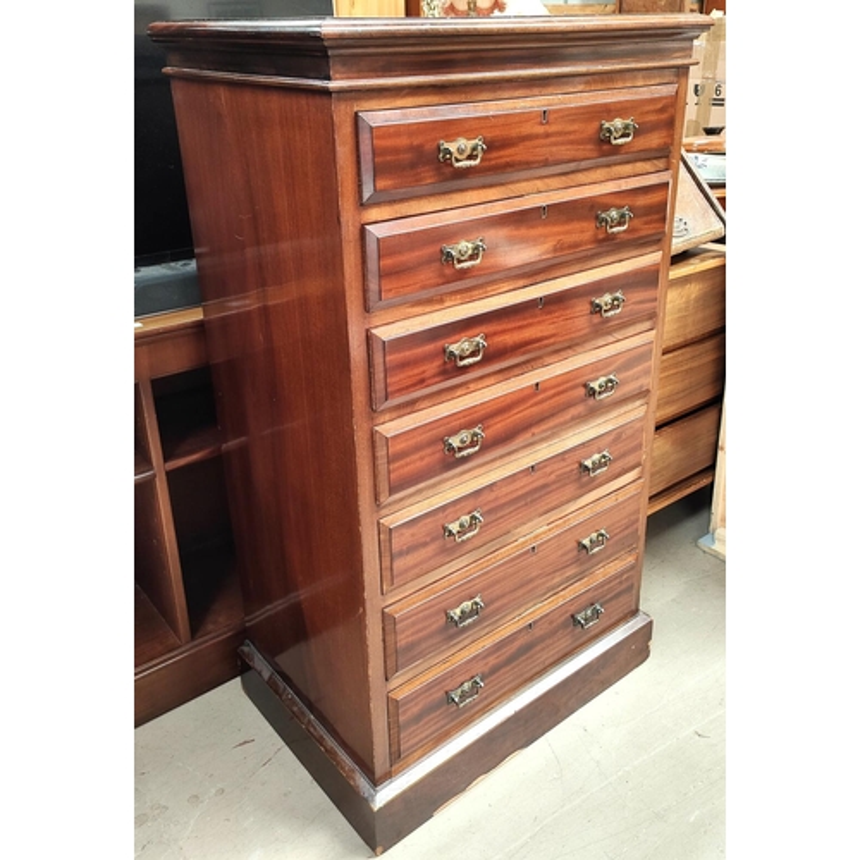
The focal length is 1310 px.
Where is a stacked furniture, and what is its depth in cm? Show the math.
Location: (432, 372)
Edge pixels: (425, 819), (432, 21)
Span in the image = sqrt((432 - 425)**2 + (819 - 21)**2) = 798 px
Real span ~ 129.5 cm
Depth = focal length * real span / span in the image = 1310 * 129.5 / 798 = 212.6 cm
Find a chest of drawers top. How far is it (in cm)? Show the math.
Location: (427, 50)
Edge pixels: (153, 40), (706, 24)
Span in the image = sqrt((706 - 153)**2 + (40 - 24)**2) = 553 px
Real span ~ 80.0 cm
Depth = focal length * real span / span in the image = 1310 * 80.0 / 553 = 189.5 cm
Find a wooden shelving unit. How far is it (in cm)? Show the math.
Location: (179, 522)
Edge pixels: (172, 312), (186, 700)
Span in the image = sqrt((186 - 172)**2 + (700 - 312)**2) = 388 px
Real span ~ 76.7 cm
Depth = focal length * real span / span in the image = 1310 * 76.7 / 388 = 259.0 cm
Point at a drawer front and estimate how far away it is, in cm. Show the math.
Location: (506, 140)
Edge pixels: (362, 160), (671, 116)
Span in the image = sqrt((671 - 362)**2 + (160 - 116)**2) = 312 px
Real span ~ 46.9 cm
Depth = focal length * real span / span in the image = 1310 * 46.9 / 312 = 196.9 cm
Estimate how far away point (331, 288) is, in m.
1.93
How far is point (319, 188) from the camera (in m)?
1.88
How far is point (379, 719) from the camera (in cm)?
220.4
